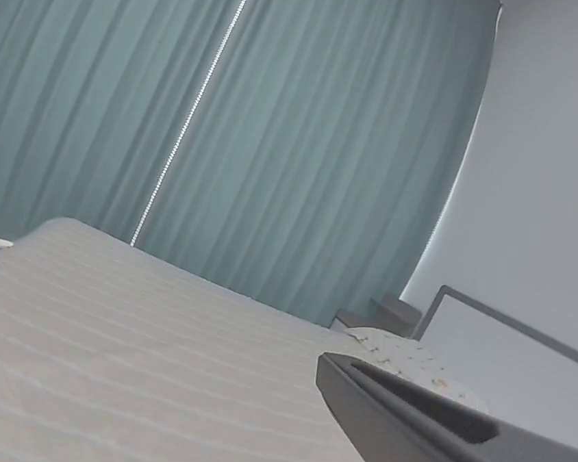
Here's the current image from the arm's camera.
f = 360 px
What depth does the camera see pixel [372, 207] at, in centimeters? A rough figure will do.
Around 219 centimeters.

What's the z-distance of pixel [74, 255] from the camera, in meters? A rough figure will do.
Around 1.02 meters.

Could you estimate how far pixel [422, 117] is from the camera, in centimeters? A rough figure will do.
Around 220 centimeters.

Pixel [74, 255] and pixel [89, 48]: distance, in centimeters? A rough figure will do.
Around 115 centimeters.

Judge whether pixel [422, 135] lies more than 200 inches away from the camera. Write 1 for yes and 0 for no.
0

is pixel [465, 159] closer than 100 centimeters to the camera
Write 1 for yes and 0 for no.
0

